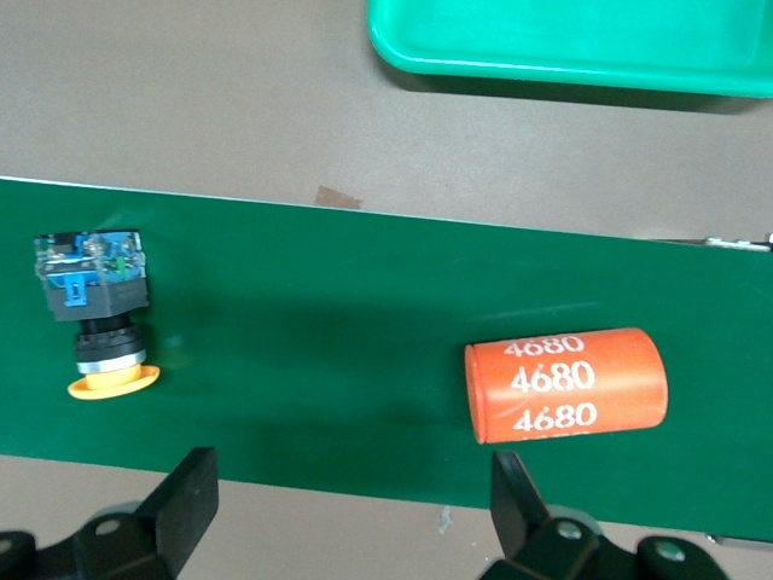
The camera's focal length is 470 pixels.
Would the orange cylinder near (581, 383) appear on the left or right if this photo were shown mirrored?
left
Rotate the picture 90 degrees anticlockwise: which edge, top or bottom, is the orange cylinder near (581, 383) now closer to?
top
